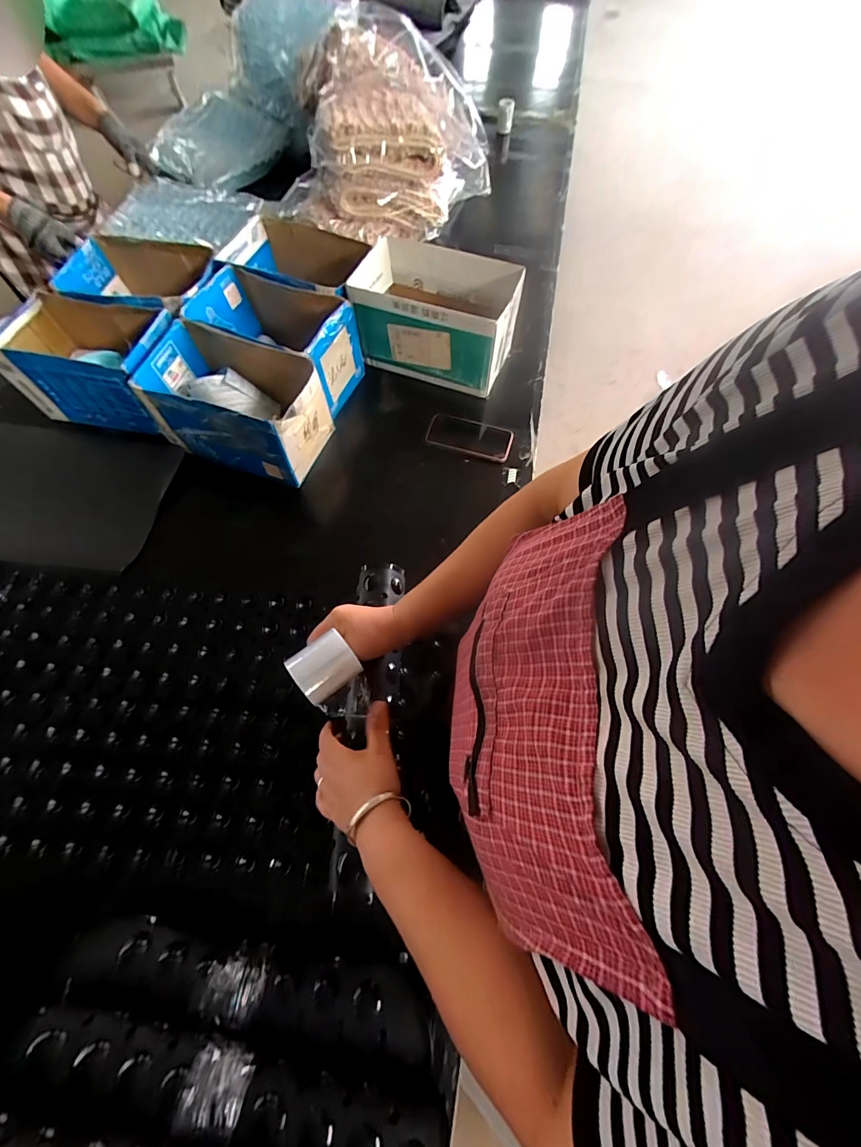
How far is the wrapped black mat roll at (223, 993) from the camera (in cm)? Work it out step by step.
Opposite edges: (64, 956), (429, 1027)
Physical span: about 39.7 cm
Span in the image = sqrt((429 - 64)^2 + (1027 - 956)^2) = 372 px
Focal length: about 400 px
Depth = focal length * physical span / span in the image = 400 * 39.7 / 372 = 42.7 cm
